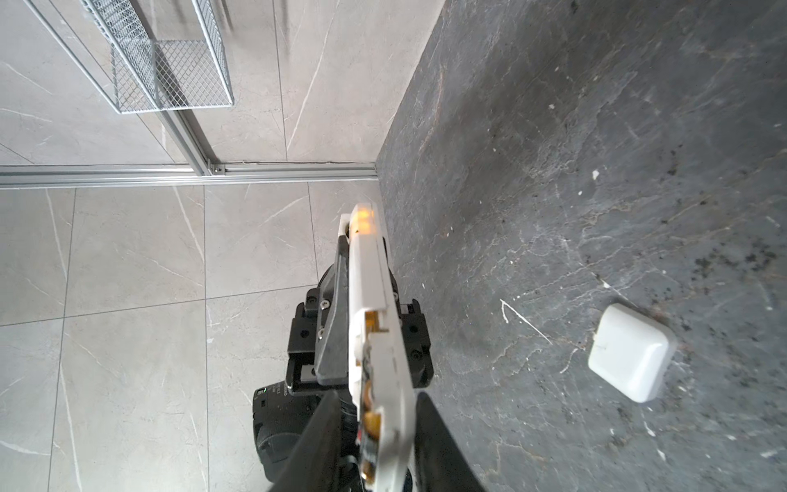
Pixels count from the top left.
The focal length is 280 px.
| sideways and up-down fingertip shift to the remote @ (375, 298) (m; count left and up as positive) | 0.000, 0.028 |
| forward gap from fingertips along the gripper's axis to the remote @ (375, 298) (m) | 0.018 |
